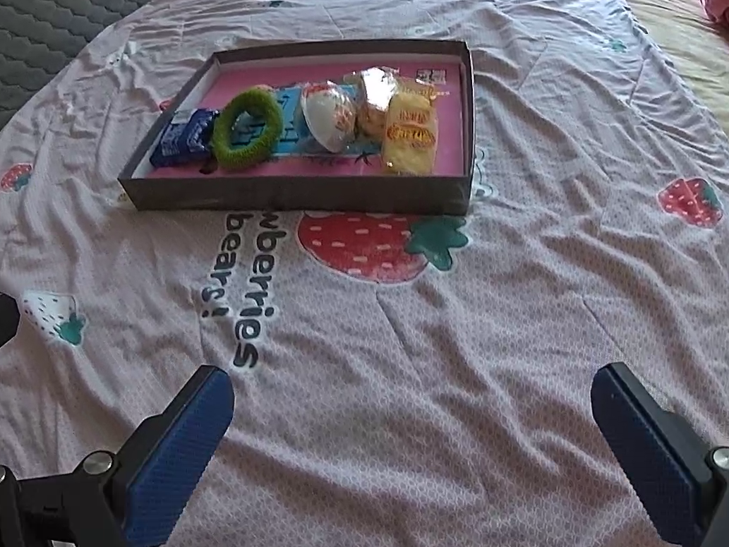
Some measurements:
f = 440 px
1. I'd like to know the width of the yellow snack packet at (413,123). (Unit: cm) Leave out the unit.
3.7
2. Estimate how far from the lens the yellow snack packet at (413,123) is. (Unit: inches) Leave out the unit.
11.7
